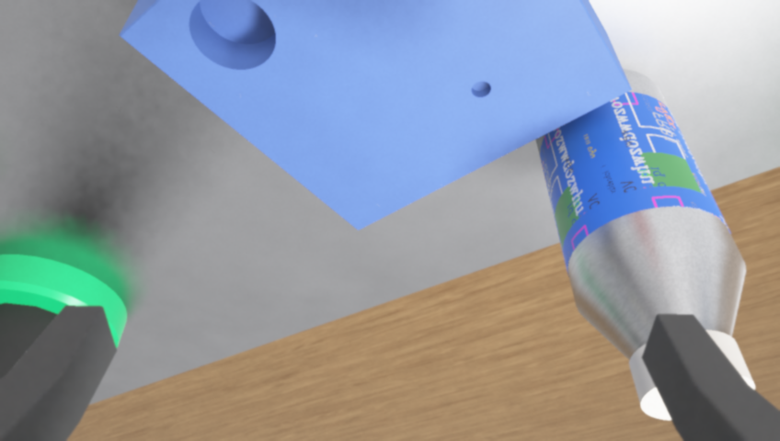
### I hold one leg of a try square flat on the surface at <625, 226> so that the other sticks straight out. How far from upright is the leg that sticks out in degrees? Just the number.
90

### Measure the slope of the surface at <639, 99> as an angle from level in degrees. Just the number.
90

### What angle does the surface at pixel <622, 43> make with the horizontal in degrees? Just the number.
0

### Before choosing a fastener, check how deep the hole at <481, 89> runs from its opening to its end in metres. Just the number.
0.004

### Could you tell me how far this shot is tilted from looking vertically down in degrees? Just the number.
48

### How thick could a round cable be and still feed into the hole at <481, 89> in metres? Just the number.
0.006

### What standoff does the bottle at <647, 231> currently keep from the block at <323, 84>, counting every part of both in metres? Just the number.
0.011

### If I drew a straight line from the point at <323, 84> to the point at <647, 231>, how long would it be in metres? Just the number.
0.110

